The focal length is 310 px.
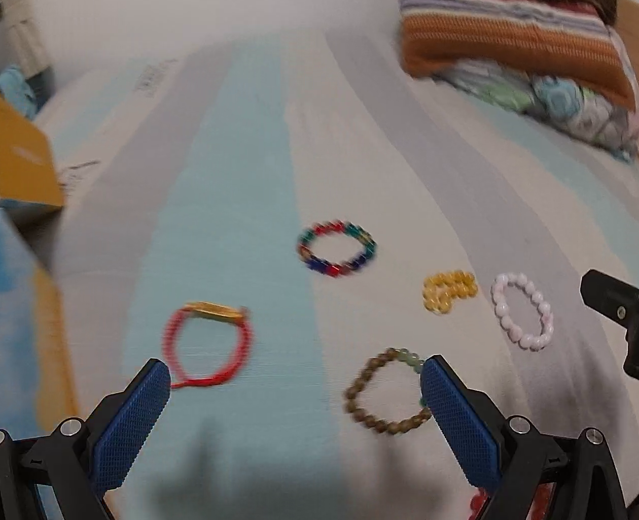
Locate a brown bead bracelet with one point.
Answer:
[386,393]

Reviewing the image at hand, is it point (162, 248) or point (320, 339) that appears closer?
point (320, 339)

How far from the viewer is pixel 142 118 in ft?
1.728

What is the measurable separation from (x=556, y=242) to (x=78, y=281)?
1.712 ft

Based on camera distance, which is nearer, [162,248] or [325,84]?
[162,248]

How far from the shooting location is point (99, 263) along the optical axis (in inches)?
10.04

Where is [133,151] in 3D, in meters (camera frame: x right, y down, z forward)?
(-0.299, -0.183, 0.423)

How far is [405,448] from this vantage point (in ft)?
0.541

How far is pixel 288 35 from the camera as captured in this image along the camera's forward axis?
0.855 metres

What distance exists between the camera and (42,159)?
267 millimetres

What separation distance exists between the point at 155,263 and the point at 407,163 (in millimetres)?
319

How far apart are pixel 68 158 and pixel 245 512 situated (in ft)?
2.109

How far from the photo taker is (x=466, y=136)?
0.468m

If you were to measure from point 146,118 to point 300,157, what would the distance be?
1.277 ft

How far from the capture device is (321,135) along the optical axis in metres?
0.432

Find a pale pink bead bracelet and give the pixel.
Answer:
(523, 310)

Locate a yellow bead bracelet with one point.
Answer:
(449, 292)

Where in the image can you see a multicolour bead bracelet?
[338,249]

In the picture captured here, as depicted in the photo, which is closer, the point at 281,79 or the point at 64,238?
the point at 64,238

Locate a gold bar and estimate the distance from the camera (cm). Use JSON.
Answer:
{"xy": [215, 311], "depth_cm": 21.3}

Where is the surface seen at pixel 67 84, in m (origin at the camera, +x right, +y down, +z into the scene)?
(-0.941, -0.705, 0.756)

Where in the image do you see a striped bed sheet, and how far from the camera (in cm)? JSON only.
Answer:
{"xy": [246, 157], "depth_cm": 38.4}

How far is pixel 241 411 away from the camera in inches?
6.94
